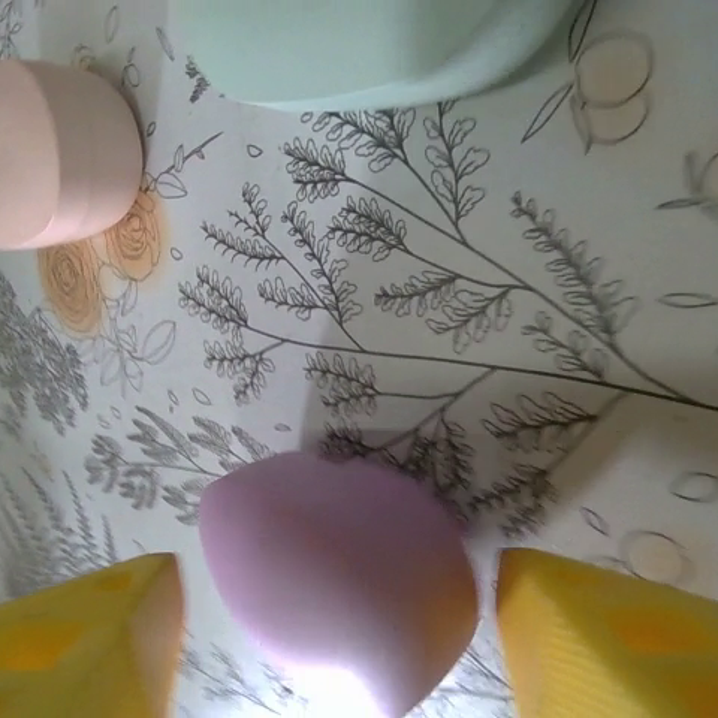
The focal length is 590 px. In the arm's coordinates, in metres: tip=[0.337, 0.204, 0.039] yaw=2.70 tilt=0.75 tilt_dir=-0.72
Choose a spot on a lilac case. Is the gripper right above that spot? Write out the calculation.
Lilac case: at (337, 576)
Spot straight below the gripper: (340, 581)
Gap right in the image ≈ 0.002 m
Gap up in the image ≈ 0.004 m
Image right, in the arm's axes = (cos(yaw), sin(yaw)) = (cos(2.70), sin(2.70)) = (-0.904, 0.427)
Image up, in the arm's axes = (-sin(yaw), cos(yaw)) = (-0.427, -0.904)
Move = gap right * image right + gap up * image up = 0.002 * (-0.904, 0.427) + 0.004 * (-0.427, -0.904) = (-0.004, -0.003) m
Target = tip + move = (0.337, 0.204) + (-0.004, -0.003) = (0.333, 0.201) m
Distance to move = sqrt((-0.004)^2 + (-0.003)^2) = 0.005 m
Lined up (within 0.02 m)? 0.005 < 0.02, so yes
